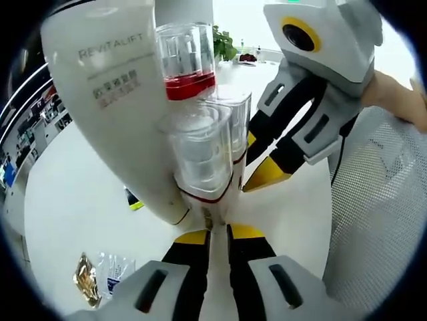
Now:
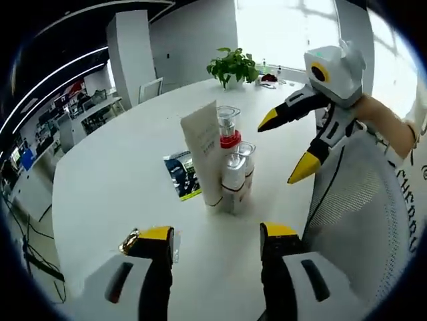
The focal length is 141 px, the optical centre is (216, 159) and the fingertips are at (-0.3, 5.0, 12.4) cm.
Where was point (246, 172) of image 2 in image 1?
[235, 154]
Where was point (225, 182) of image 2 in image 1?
[183, 180]
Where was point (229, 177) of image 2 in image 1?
[190, 167]
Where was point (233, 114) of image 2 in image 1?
[191, 27]
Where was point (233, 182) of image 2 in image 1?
[204, 180]
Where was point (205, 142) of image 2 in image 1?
[102, 69]
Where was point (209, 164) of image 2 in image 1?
[119, 133]
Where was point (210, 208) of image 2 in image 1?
[173, 227]
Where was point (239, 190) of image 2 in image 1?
[220, 199]
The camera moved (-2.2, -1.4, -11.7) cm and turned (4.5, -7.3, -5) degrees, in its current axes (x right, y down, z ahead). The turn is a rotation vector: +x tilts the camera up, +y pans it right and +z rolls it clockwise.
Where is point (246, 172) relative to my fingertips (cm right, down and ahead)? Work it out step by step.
Match in image 1: (235, 154)
Lens distortion: small
Without the rotation = (235, 154) rotated by (-4.5, 7.3, 5) degrees = (254, 168)
Disparity in x = 254 - 246 = 8 px, too small to triangulate
Depth by eye ~ 20.0 cm
Right of the camera = (x - centre x) * depth / focal length = (246 - 216) * 20.0 / 141 = 4.3 cm
Down from the camera = (y - centre y) * depth / focal length = (172 - 159) * 20.0 / 141 = 1.8 cm
From the fingertips = (right, down, depth) - fingertips = (4.3, 1.8, 20.0) - (-0.3, 5.0, 12.4) = (4.6, -3.2, 7.6) cm
Between the fingers? no
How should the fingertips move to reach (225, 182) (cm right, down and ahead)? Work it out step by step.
Match in image 1: (183, 180)
Lens distortion: small
Without the rotation = (183, 180) rotated by (-4.5, 7.3, 5) degrees = (199, 189)
Disparity in x = 199 - 225 = -26 px
Pixels from centre = 199 - 216 = -17 px
Depth = (focal length * move right - pixels from centre * move ahead) / disparity = (141 * (-2.2) - (-17) * (-11.7)) / (-26) = (-310.2 - 198.9) / (-26) = -509.1 / (-26) = 19.6 cm
Right of the camera = (x - centre x) * depth / focal length = (225 - 216) * 19.6 / 141 = 1.3 cm
Down from the camera = (y - centre y) * depth / focal length = (182 - 159) * 19.6 / 141 = 3.2 cm
From the fingertips = (right, down, depth) - fingertips = (1.3, 3.2, 19.6) - (-0.3, 5.0, 12.4) = (1.6, -1.8, 7.2) cm
Between the fingers? no
